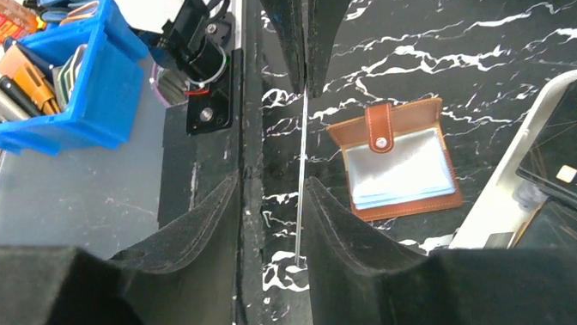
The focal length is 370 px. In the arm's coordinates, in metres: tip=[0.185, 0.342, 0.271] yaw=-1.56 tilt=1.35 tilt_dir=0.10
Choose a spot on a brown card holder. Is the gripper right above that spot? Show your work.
Brown card holder: pixel (388, 121)
Spot straight below the gripper: (373, 263)
Offset right in the image: about 0.041 m
Offset up in the image: about 0.105 m
Image right, in the arm's axes = (cos(yaw), sin(yaw)) = (cos(-1.56), sin(-1.56)) = (0.011, -1.000)
Image up, in the arm's axes = (-sin(yaw), cos(yaw)) = (1.000, 0.011)
Move = offset right * image right + offset up * image up = 0.041 * (0.011, -1.000) + 0.105 * (1.000, 0.011) = (0.105, -0.040) m
Goal = tip + move = (0.185, 0.342) + (0.105, -0.040) = (0.290, 0.302) m
Distance to move = sqrt(0.105^2 + (-0.040)^2) = 0.112 m
Lined up (within 0.02 m)? 0.112 >= 0.02, so no
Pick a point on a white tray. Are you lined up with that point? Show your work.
White tray: pixel (497, 216)
Spot straight below the gripper: (373, 263)
Offset right in the image: about 0.116 m
Offset up in the image: about 0.032 m
Image right, in the arm's axes = (cos(yaw), sin(yaw)) = (cos(-1.56), sin(-1.56)) = (0.011, -1.000)
Image up, in the arm's axes = (-sin(yaw), cos(yaw)) = (1.000, 0.011)
Move = offset right * image right + offset up * image up = 0.116 * (0.011, -1.000) + 0.032 * (1.000, 0.011) = (0.033, -0.116) m
Goal = tip + move = (0.185, 0.342) + (0.033, -0.116) = (0.218, 0.226) m
Distance to move = sqrt(0.033^2 + (-0.116)^2) = 0.121 m
Lined up (within 0.02 m)? 0.121 >= 0.02, so no
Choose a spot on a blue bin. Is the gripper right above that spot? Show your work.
Blue bin: pixel (93, 124)
Spot straight below the gripper: (373, 263)
Offset right in the image: about -0.341 m
Offset up in the image: about 0.195 m
Image right, in the arm's axes = (cos(yaw), sin(yaw)) = (cos(-1.56), sin(-1.56)) = (0.011, -1.000)
Image up, in the arm's axes = (-sin(yaw), cos(yaw)) = (1.000, 0.011)
Move = offset right * image right + offset up * image up = -0.341 * (0.011, -1.000) + 0.195 * (1.000, 0.011) = (0.191, 0.343) m
Goal = tip + move = (0.185, 0.342) + (0.191, 0.343) = (0.376, 0.685) m
Distance to move = sqrt(0.191^2 + 0.343^2) = 0.393 m
Lined up (within 0.02 m)? 0.393 >= 0.02, so no
